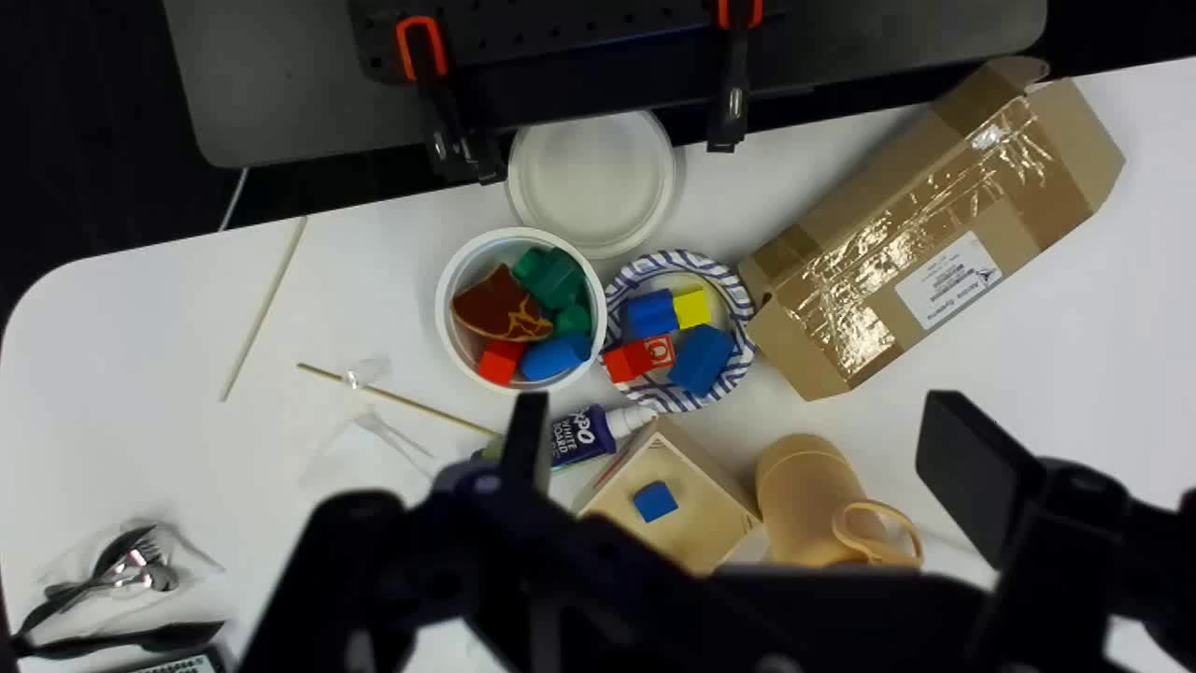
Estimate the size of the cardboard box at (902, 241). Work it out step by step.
Real size ≈ 32.4 cm
Endpoints: (761, 349), (1086, 103)
Size in the image = √((1086 - 761)² + (349 - 103)²) = 408 px
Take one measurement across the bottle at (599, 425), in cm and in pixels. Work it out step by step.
Real size ≈ 4.8 cm
Endpoints: (594, 405), (608, 454)
Size in the image = √((608 - 594)² + (454 - 405)²) = 51 px
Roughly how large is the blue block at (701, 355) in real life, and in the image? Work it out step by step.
Real size ≈ 6.1 cm
Endpoints: (685, 389), (716, 328)
Size in the image = √((716 - 685)² + (389 - 328)²) = 68 px
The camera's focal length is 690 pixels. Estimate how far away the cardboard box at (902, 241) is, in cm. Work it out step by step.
Depth = focal length · real size / size in the image = 690 · 32.4 / 408 = 54.8 cm
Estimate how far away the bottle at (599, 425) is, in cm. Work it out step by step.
Depth = focal length · real size / size in the image = 690 · 4.8 / 51 = 64.9 cm
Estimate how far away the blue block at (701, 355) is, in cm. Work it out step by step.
Depth = focal length · real size / size in the image = 690 · 6.1 / 68 = 61.9 cm
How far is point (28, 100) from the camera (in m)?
1.526
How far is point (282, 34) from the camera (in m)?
0.506
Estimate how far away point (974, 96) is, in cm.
56.2
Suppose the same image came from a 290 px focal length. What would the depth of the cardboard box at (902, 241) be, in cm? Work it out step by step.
Depth = focal length · real size / size in the image = 290 · 32.4 / 408 = 23.0 cm
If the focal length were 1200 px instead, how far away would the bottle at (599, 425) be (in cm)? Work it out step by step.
Depth = focal length · real size / size in the image = 1200 · 4.8 / 51 = 112.9 cm
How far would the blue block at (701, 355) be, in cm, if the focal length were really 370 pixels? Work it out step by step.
Depth = focal length · real size / size in the image = 370 · 6.1 / 68 = 33.2 cm
